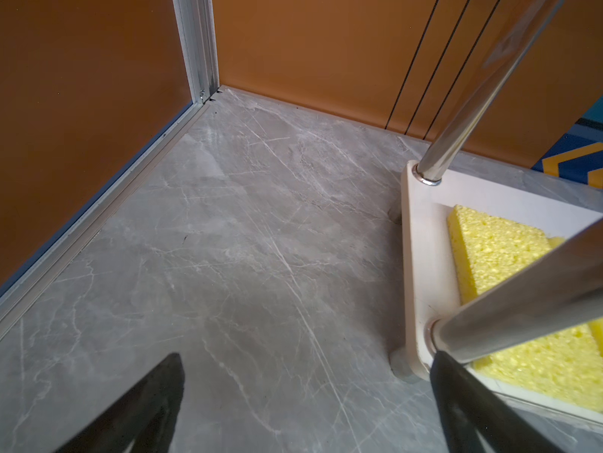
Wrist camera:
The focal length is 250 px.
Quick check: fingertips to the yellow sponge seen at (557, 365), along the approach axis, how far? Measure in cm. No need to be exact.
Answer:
I'd say 3 centimeters.
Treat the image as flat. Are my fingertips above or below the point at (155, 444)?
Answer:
In the image, the fingertips are above the point at (155, 444).
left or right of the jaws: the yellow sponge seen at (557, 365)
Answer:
The yellow sponge seen at (557, 365)? right.
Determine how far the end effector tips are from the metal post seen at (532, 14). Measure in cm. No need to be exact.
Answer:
I'd put it at 23 centimeters.
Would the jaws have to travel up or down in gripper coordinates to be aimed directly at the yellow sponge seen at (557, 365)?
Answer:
Move down.
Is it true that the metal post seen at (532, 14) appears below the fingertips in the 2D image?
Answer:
No.
